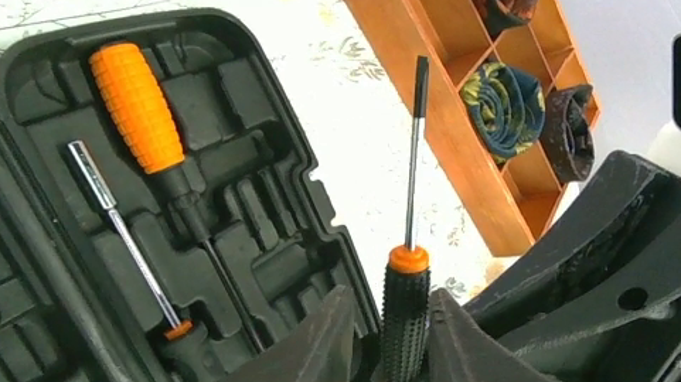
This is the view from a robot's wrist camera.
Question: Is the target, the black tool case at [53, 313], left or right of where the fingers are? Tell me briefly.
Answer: Left, I think.

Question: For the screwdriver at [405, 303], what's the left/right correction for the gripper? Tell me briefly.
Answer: Looks like 5 mm right.

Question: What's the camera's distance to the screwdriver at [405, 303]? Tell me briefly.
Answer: Depth: 145 mm.

